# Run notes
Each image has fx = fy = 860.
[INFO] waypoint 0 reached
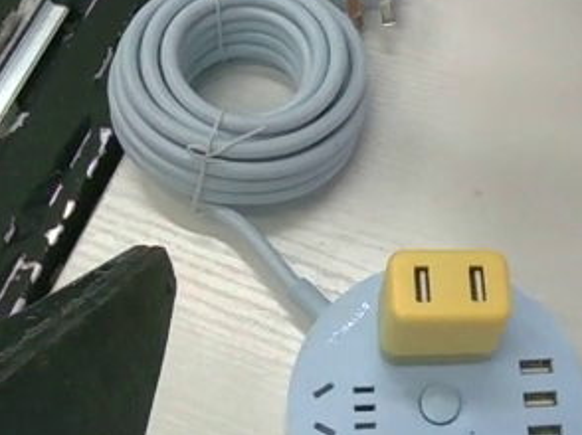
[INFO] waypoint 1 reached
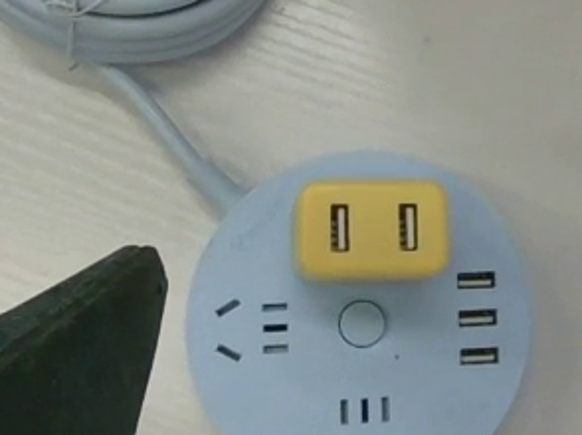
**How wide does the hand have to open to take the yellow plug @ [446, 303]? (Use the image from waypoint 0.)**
About 0.042 meters

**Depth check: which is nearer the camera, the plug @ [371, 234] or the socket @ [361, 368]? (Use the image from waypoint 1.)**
The plug

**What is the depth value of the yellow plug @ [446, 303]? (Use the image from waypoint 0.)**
About 0.273 meters

